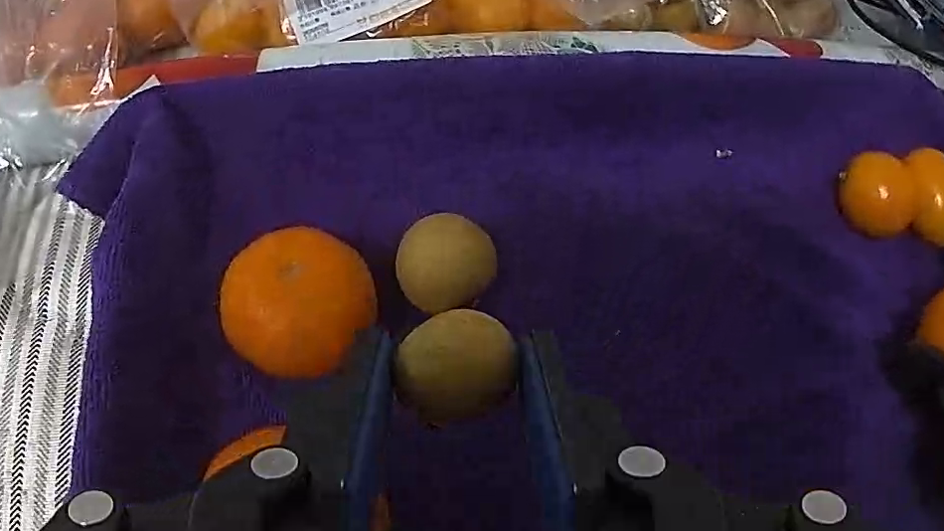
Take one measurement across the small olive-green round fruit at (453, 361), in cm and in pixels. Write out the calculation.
Actual size ≈ 2.1 cm
Edge pixels: (442, 313), (467, 417)
Apparent size = √((467 - 442)² + (417 - 313)²) = 107 px
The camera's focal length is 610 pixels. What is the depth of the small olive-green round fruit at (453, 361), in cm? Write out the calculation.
Depth = focal length × actual size / apparent size = 610 × 2.1 / 107 = 12.0 cm
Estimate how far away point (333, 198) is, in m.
0.188
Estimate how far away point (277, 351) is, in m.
0.138
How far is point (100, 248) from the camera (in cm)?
13.9
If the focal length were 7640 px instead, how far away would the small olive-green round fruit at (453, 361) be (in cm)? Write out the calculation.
Depth = focal length × actual size / apparent size = 7640 × 2.1 / 107 = 149.9 cm
